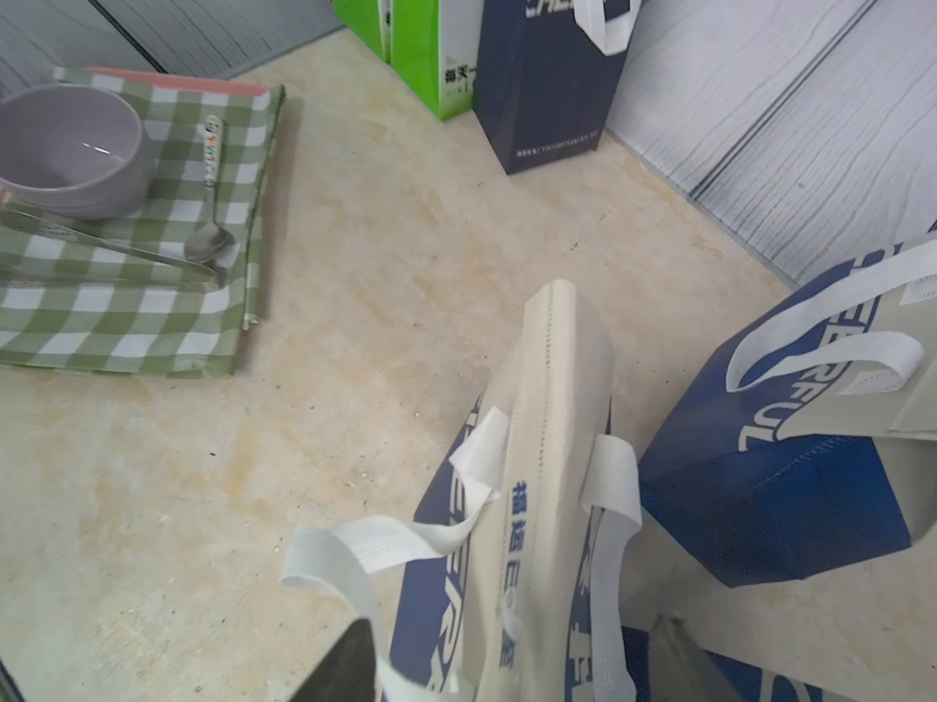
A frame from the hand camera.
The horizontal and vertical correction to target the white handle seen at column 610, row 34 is 7.7 centimetres right and 14.7 centimetres up.
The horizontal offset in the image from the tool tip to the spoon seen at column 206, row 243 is 27.9 centimetres left.
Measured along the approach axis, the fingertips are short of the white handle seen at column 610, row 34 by 41.8 centimetres.
